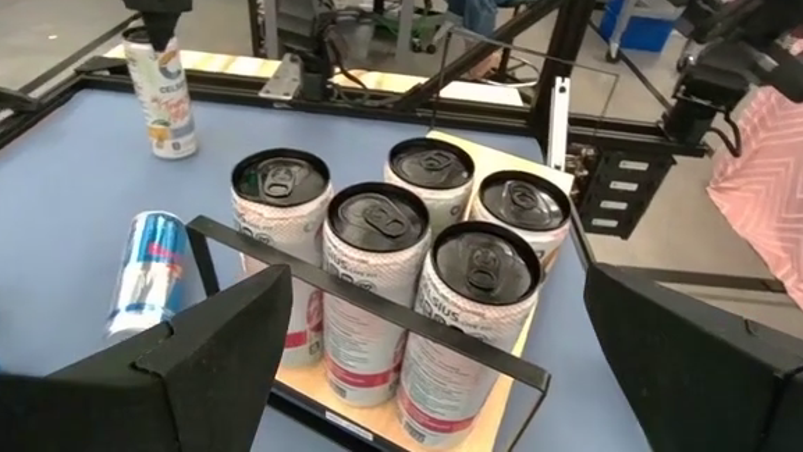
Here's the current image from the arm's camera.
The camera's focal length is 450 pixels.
The blue can at (148, 301) sits 13 inches from the gripper's fingertips.
